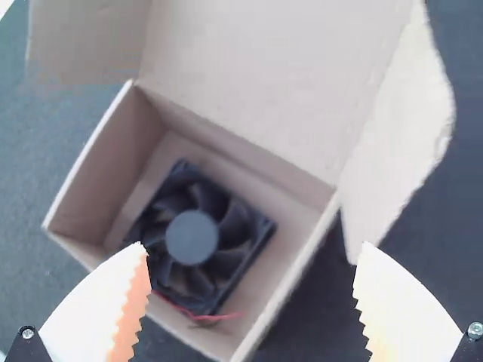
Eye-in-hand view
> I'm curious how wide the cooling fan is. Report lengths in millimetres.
91 millimetres
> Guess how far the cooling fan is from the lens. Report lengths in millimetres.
307 millimetres
